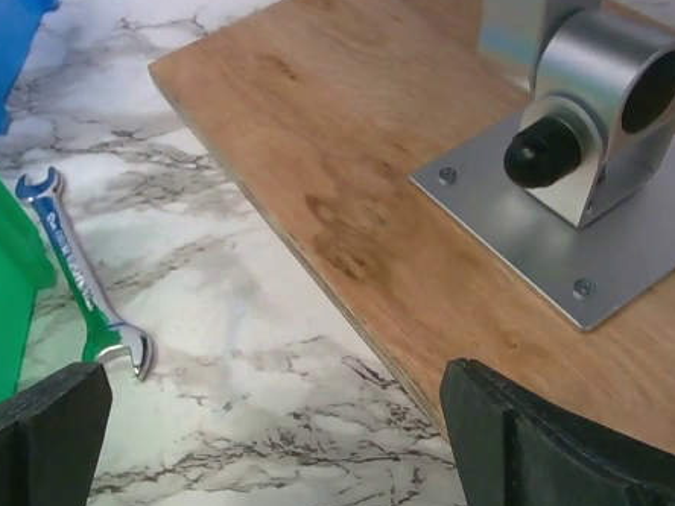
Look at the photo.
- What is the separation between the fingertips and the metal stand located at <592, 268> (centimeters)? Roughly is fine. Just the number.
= 14
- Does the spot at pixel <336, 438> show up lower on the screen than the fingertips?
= yes
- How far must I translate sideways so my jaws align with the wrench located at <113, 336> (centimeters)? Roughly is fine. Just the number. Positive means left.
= 7
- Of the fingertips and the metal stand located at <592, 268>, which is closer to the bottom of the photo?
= the fingertips
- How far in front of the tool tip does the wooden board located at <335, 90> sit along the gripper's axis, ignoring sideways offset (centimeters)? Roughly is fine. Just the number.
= 20
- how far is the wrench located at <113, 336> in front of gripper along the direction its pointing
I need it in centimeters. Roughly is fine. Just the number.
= 7
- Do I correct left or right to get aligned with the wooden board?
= right
